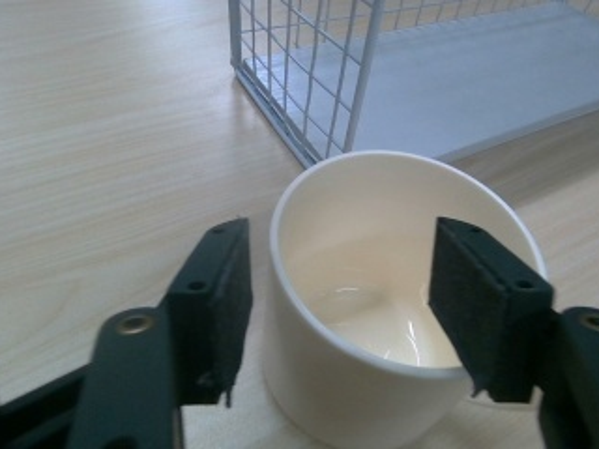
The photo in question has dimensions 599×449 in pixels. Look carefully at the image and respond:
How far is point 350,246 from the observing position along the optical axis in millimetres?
187

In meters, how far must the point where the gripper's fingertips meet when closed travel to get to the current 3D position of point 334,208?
0.06

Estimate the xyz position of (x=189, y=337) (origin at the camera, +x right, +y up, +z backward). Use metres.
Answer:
(-0.019, -0.020, -0.072)

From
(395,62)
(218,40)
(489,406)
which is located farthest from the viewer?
(218,40)

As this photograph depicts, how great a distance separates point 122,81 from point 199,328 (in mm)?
295

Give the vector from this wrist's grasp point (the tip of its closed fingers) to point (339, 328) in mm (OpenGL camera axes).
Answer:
(8, -42, -80)

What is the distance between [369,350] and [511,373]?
11.8 centimetres

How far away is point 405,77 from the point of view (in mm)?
321

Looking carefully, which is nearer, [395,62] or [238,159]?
[238,159]

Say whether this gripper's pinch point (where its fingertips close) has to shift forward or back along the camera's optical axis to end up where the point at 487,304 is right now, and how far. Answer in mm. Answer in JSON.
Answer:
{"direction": "back", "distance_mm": 37}

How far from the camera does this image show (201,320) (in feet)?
0.23

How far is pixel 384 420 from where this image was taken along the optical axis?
0.13 m

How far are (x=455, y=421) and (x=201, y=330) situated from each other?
0.15 metres

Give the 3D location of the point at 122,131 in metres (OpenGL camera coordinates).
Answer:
(-0.119, 0.062, -0.274)

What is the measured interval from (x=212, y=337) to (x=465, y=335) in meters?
0.05

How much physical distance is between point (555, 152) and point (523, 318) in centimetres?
29.1

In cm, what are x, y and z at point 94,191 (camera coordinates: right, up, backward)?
(-12.0, 1.9, -23.9)

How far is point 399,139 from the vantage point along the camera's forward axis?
0.896ft

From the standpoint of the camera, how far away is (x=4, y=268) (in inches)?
7.98

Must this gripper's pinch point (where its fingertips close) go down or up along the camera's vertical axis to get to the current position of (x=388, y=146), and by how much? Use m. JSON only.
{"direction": "up", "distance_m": 0.059}

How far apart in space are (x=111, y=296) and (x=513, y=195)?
9.94 inches

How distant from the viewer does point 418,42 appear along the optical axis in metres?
0.36

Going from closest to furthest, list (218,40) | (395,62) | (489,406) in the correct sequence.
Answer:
(489,406) → (395,62) → (218,40)

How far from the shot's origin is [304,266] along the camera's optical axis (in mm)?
181

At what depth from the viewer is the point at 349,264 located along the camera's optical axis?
195mm

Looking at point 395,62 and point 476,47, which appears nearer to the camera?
point 395,62

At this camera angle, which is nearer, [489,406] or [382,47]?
[489,406]
